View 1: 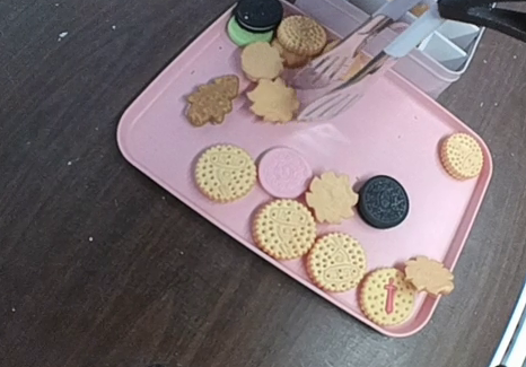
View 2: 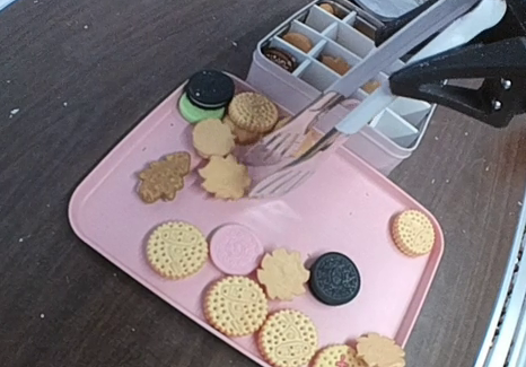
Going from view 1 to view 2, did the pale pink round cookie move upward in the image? no
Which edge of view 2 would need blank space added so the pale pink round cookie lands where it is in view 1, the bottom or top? bottom
